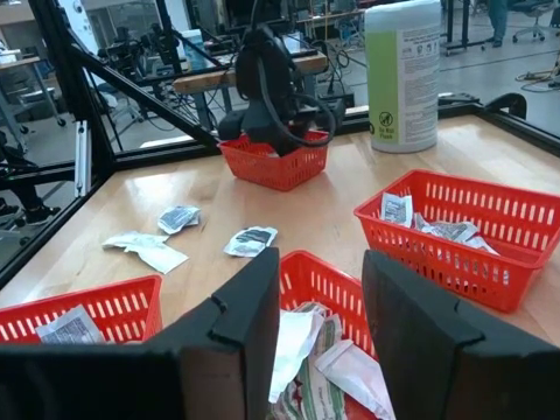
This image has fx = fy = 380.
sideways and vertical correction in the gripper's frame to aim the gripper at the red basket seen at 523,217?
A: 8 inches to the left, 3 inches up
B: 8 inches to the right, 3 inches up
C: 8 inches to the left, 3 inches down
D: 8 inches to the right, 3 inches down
D
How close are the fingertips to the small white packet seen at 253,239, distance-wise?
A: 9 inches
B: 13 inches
B
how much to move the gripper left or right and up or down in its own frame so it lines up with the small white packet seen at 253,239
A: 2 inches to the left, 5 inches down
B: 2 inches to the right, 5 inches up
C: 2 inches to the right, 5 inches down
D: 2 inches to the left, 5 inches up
A
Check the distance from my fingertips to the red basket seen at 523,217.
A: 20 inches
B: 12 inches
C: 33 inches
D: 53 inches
B
